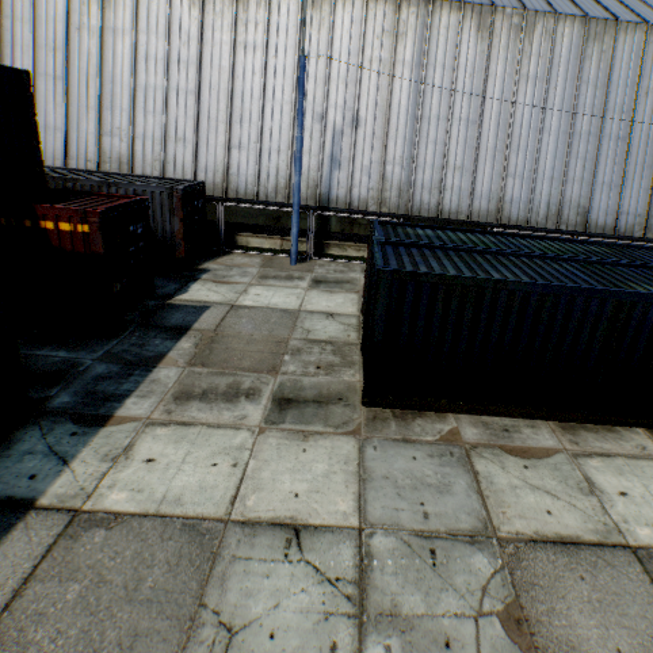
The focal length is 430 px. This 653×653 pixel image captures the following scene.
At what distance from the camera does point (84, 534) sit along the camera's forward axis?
6.23 metres

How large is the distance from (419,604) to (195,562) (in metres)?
2.84

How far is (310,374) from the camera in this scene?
33.5 ft

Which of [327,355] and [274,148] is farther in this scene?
[274,148]

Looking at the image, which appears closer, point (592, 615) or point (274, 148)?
point (592, 615)

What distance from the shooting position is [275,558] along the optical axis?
5.97 meters

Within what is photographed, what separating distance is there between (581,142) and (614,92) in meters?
2.67

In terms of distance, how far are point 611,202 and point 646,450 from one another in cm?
1580

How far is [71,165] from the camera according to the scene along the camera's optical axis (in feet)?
67.3

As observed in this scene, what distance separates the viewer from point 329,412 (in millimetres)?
8927

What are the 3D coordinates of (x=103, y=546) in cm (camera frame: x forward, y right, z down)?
(608, -283, 280)

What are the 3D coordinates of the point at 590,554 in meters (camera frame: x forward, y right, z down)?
(6.14, 3.78, 3.24)

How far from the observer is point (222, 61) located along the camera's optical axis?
19.2 meters

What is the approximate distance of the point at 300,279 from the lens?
16446 millimetres

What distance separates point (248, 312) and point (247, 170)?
32.0ft

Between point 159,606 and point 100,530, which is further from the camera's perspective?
point 100,530

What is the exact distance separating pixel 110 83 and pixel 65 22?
3016mm

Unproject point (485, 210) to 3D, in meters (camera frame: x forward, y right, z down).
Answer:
(19.81, 7.65, -5.57)

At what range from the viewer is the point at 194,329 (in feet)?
39.4

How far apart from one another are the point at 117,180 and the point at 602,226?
2126 cm

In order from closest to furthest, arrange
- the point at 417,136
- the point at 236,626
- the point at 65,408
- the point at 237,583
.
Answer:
the point at 236,626, the point at 237,583, the point at 65,408, the point at 417,136

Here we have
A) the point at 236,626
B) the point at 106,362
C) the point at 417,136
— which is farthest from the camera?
the point at 417,136

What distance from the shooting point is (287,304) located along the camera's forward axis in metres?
14.1
